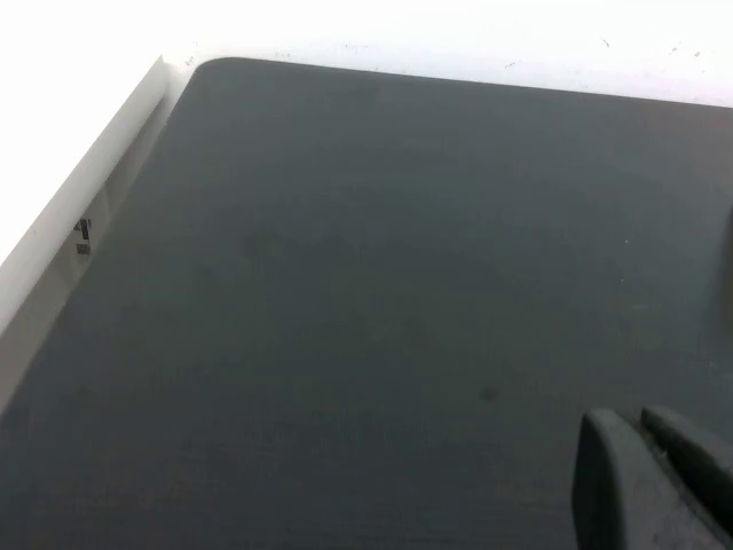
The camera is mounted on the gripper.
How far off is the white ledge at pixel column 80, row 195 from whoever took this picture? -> Approx. 417 millimetres.
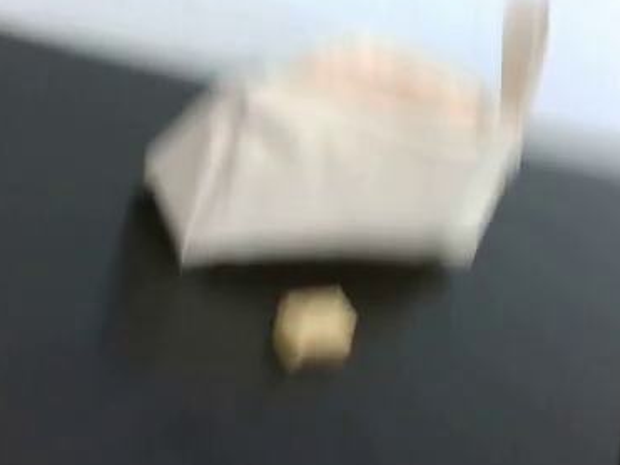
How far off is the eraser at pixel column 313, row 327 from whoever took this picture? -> Approx. 469 millimetres.
